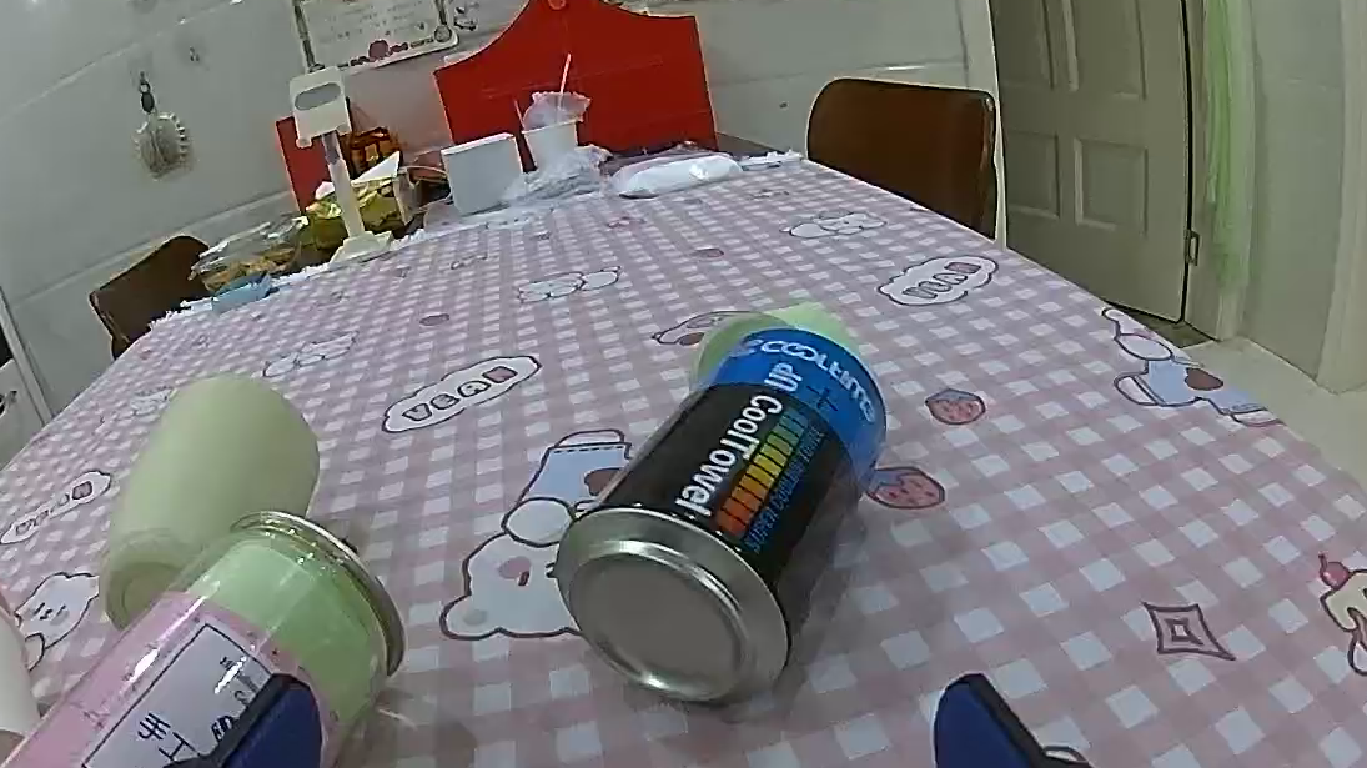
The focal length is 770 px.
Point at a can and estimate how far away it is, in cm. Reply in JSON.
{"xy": [694, 567], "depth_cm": 17.4}
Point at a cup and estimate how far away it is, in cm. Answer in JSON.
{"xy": [230, 448], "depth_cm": 26.5}
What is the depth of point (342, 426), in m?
0.426
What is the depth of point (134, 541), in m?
0.222
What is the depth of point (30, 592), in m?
0.332
